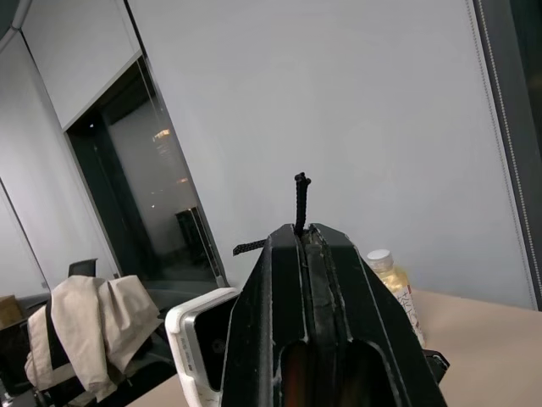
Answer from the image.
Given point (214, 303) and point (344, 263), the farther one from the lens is point (214, 303).
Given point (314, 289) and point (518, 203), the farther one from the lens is point (518, 203).
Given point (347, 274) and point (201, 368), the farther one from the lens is point (201, 368).
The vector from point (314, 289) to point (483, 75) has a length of 0.704 metres.
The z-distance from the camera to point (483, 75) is 0.600 metres.
